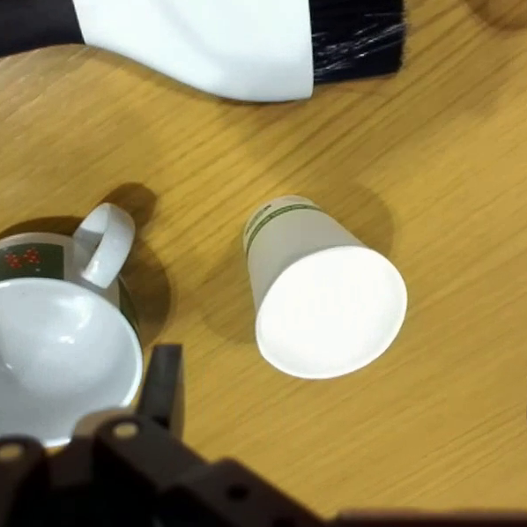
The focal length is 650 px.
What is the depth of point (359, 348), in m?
0.38
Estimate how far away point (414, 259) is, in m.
0.49
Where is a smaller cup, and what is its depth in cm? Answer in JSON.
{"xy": [330, 286], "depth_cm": 35.9}
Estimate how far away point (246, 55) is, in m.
0.36
